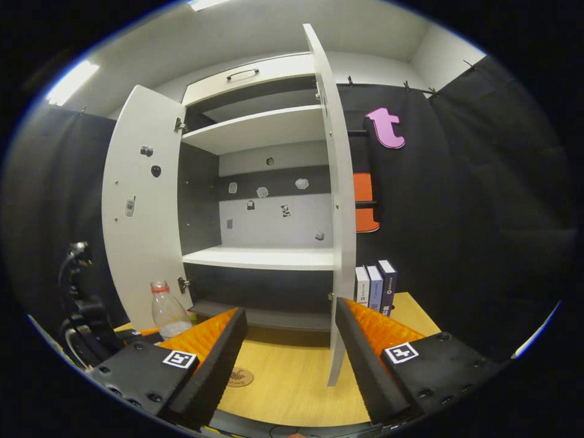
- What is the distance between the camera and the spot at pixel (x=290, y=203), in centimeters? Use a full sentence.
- The range from the camera to the spot at pixel (x=290, y=203) is 81.0 cm.
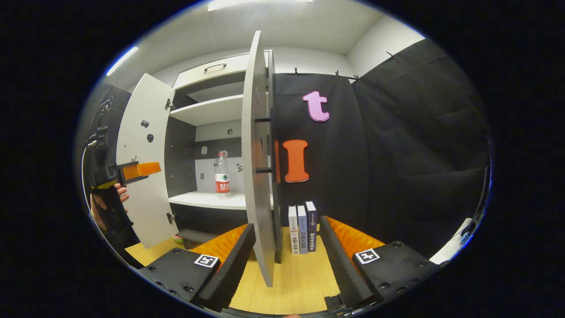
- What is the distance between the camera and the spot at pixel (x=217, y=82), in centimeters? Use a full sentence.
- The range from the camera to the spot at pixel (x=217, y=82) is 55.4 cm.
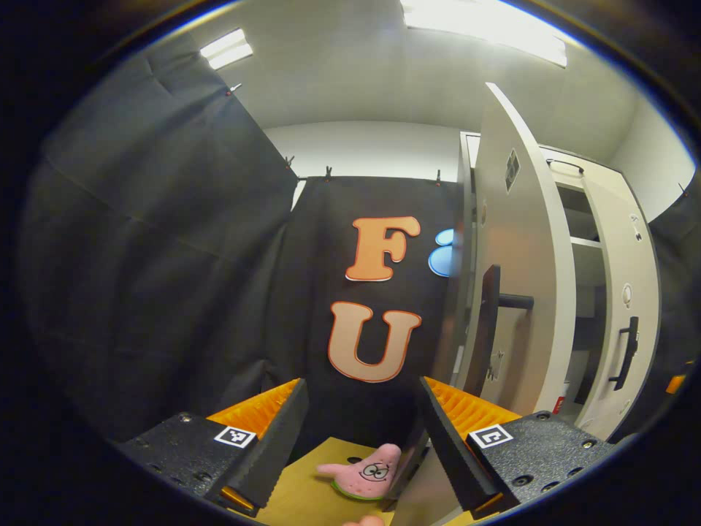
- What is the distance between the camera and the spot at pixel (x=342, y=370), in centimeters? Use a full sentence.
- The range from the camera to the spot at pixel (x=342, y=370) is 78.3 cm.
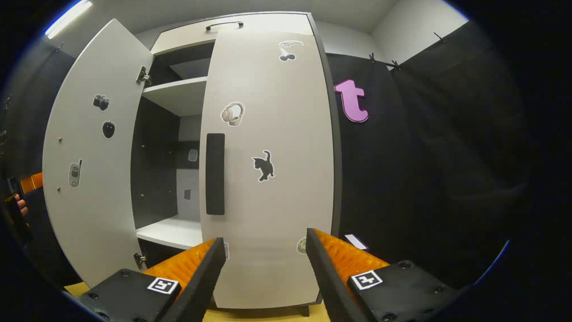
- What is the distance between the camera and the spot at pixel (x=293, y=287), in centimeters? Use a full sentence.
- The range from the camera to the spot at pixel (x=293, y=287) is 31.6 cm.
